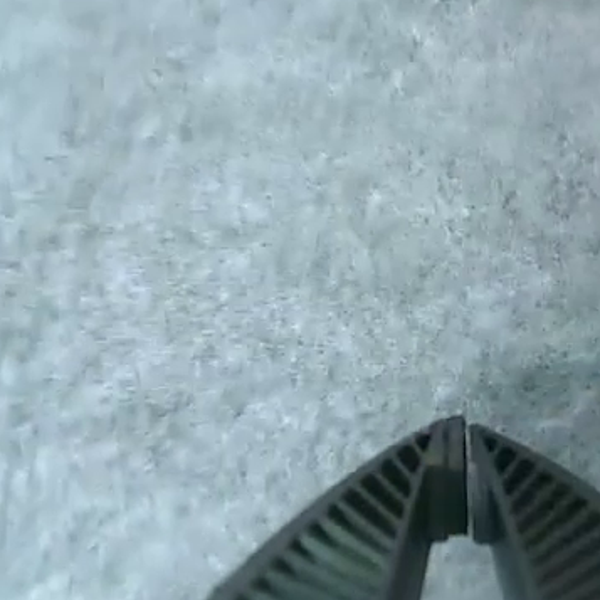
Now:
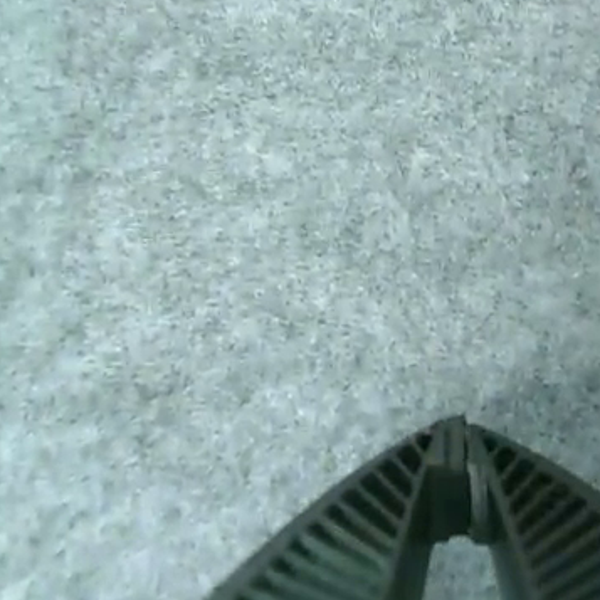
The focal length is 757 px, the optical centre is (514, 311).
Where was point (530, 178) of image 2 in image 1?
[469, 212]
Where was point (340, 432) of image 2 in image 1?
[320, 435]
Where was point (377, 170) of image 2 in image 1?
[339, 212]
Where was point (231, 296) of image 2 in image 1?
[223, 327]
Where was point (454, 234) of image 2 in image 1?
[408, 263]
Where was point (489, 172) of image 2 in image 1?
[435, 208]
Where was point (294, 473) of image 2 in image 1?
[283, 471]
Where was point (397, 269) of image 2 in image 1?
[361, 295]
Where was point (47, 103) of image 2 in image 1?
[57, 171]
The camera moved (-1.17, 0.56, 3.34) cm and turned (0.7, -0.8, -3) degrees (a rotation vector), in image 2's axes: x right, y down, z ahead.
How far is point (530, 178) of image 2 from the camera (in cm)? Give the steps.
Same point in image 1: (469, 212)
Lens distortion: small
With the camera's turn undone = (469, 212) rotated by (-0.7, 0.8, 3) degrees = (485, 220)
Disparity in x = 485 - 530 = -45 px
Pixels from centre = 485 - 514 = -29 px
Depth = (focal length * move right - pixels from centre * move ahead) / disparity = (757 * (-1.17) - (-29) * 3.34) / (-45) = (-885.69 - (-96.86)) / (-45) = -788.83 / (-45) = 17.5 cm
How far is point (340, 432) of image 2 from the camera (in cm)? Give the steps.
Same point in image 1: (320, 435)
Lens distortion: small
With the camera's turn undone = (320, 435) rotated by (-0.7, 0.8, 3) degrees = (324, 434)
Disparity in x = 324 - 340 = -16 px
Pixels from centre = 324 - 514 = -190 px
Depth = (focal length * move right - pixels from centre * move ahead) / disparity = (757 * (-1.17) - (-190) * 3.34) / (-16) = (-885.69 - (-634.6)) / (-16) = -251.09 / (-16) = 15.7 cm
